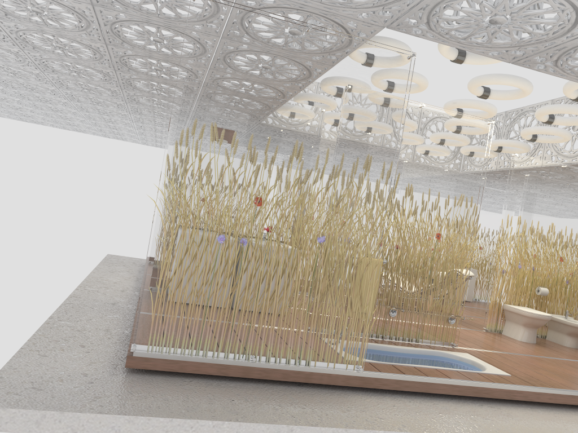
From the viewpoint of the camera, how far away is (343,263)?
3.93 metres

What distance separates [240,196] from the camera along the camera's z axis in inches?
146

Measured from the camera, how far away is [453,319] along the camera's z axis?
557 centimetres

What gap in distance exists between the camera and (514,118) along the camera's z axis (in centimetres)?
983

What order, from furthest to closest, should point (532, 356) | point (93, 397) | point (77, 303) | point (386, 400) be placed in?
point (532, 356) → point (77, 303) → point (386, 400) → point (93, 397)

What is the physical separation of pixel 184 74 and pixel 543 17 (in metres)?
3.21

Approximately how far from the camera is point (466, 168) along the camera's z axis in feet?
18.3

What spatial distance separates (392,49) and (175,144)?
6.12 ft

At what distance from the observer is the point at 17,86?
965 cm

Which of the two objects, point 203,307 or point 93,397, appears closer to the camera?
point 93,397

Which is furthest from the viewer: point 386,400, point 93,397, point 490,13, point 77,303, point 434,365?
point 77,303

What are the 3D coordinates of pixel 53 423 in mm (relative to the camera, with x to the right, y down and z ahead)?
(-1320, 1162, 2803)

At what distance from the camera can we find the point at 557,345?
23.0ft

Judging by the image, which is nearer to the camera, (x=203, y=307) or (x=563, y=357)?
(x=203, y=307)

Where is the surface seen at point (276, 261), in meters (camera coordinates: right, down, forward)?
(-0.09, 0.34, 3.79)

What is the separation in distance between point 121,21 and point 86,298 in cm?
306

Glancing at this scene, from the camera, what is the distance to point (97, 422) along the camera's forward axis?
2862 mm

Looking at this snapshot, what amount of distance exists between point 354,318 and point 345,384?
1.77 feet

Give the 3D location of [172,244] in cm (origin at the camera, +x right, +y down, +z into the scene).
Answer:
(-84, 20, 359)

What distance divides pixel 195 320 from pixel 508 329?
525cm

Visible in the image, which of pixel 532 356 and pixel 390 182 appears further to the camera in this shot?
pixel 532 356

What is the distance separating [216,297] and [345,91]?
186 centimetres

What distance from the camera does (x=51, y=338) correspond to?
409cm
